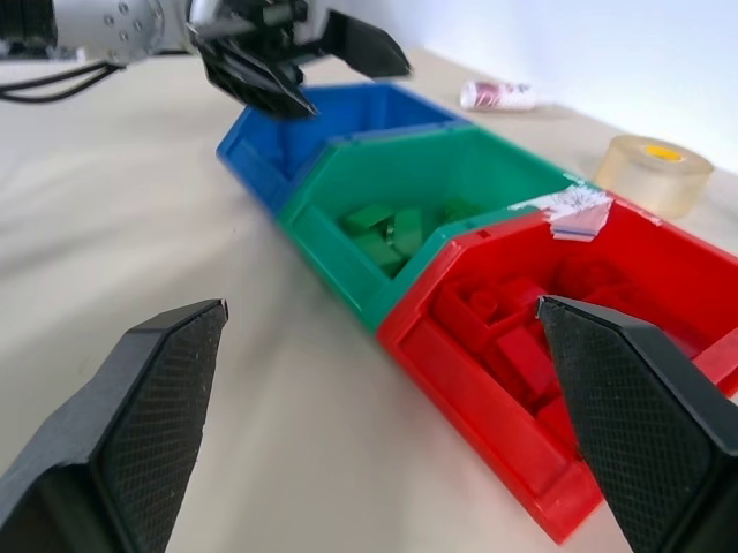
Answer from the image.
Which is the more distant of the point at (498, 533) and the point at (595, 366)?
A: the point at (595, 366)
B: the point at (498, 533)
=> B
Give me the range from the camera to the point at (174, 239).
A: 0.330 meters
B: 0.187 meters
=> A
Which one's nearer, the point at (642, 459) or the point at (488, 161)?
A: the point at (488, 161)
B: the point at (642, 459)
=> B
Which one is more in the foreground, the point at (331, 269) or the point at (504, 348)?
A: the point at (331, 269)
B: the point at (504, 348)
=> B
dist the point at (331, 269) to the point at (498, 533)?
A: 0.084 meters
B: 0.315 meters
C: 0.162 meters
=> C
